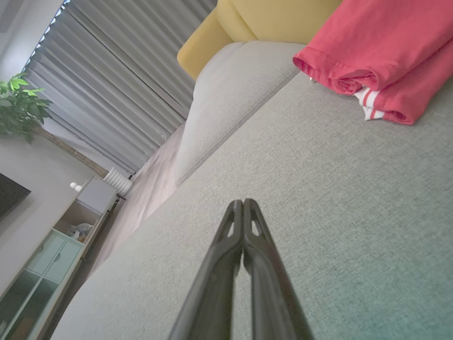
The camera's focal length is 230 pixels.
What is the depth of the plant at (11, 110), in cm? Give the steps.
True span ≈ 72.1 cm
Endpoints: (10, 136), (13, 76)
Apparent span = sqrt((13 - 10)^2 + (136 - 76)^2) = 60 px
Depth = focal length * true span / apparent span = 230 * 72.1 / 60 = 276.4 cm
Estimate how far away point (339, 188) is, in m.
0.176
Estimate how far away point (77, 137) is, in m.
3.677
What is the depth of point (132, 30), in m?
3.053
